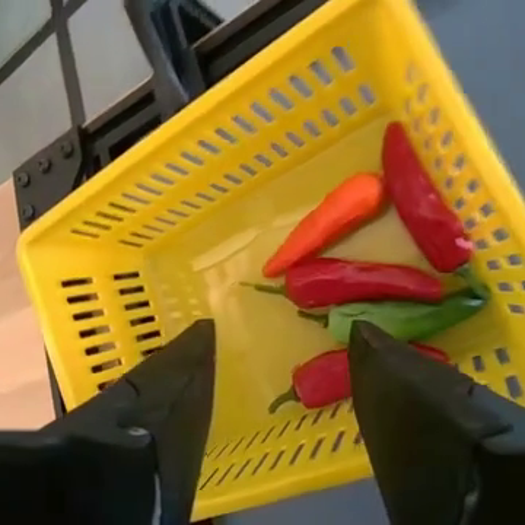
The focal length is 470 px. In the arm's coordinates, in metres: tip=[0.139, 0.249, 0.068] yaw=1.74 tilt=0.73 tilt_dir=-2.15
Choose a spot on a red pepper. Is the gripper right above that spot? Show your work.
Red pepper: at (328, 282)
Going straight down, the gripper lands at: (377, 340)
Offset right in the picture ~ -0.015 m
Offset up in the picture ~ 0.022 m
Picture right, in the arm's axes = (cos(yaw), sin(yaw)) = (cos(1.74), sin(1.74)) = (-0.168, 0.986)
Picture up, in the arm's axes = (-sin(yaw), cos(yaw)) = (-0.986, -0.168)
Move = offset right * picture right + offset up * picture up = -0.015 * (-0.168, 0.986) + 0.022 * (-0.986, -0.168) = (-0.019, -0.018) m
Goal = tip + move = (0.139, 0.249) + (-0.019, -0.018) = (0.120, 0.231) m
Distance to move = sqrt((-0.019)**2 + (-0.018)**2) = 0.026 m
Lined up (within 0.02 m)? 0.026 >= 0.02, so no
